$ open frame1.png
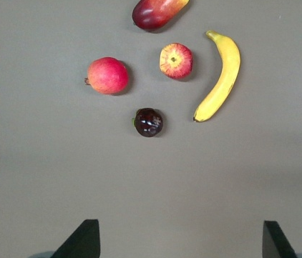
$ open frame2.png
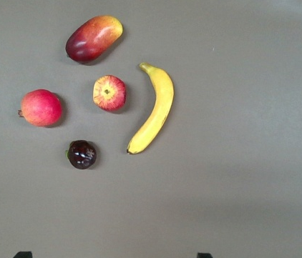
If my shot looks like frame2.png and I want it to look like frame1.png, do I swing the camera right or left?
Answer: Left.
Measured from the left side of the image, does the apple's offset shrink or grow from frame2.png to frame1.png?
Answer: Grow.
